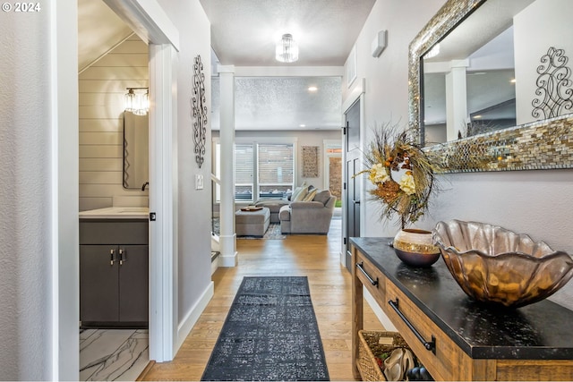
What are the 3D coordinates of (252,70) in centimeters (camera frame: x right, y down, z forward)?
(-47, -168, 372)

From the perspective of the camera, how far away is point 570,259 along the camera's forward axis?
62 centimetres

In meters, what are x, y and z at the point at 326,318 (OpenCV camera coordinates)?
(0.34, 1.08, 2.25)

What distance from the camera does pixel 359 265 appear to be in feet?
4.84

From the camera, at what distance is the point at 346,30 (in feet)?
9.26

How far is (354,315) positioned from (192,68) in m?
2.14

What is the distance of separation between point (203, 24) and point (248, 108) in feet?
12.1

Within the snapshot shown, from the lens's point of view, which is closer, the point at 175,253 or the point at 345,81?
the point at 175,253

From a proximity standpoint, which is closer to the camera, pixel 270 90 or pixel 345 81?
pixel 345 81

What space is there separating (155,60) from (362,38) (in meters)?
2.12

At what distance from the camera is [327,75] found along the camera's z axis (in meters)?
3.76

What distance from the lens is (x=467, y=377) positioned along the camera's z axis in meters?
0.60

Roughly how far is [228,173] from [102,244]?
6.15 feet

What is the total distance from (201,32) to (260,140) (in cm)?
607

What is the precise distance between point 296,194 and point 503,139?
6.11 metres

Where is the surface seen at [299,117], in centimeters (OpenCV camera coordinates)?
(34, -191, 695)

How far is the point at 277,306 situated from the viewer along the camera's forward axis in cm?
247

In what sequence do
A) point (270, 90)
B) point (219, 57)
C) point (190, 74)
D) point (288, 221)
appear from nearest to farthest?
1. point (190, 74)
2. point (219, 57)
3. point (270, 90)
4. point (288, 221)

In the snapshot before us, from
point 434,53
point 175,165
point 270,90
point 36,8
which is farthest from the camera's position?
point 270,90

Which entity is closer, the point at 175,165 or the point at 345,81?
the point at 175,165

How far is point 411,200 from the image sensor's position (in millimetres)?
1349

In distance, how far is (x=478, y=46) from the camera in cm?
108

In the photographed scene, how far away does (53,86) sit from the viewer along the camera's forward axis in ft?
2.72
